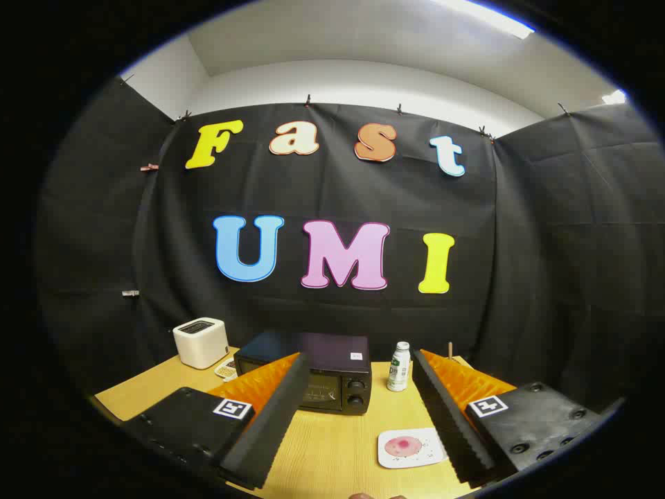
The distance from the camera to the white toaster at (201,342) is 0.598 meters.
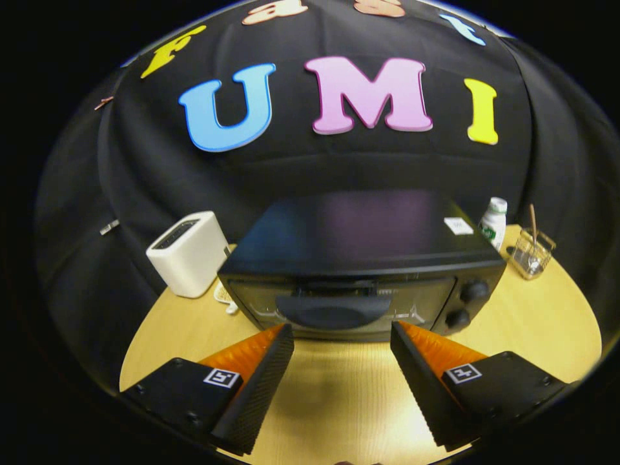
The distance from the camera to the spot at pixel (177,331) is 0.336 meters.
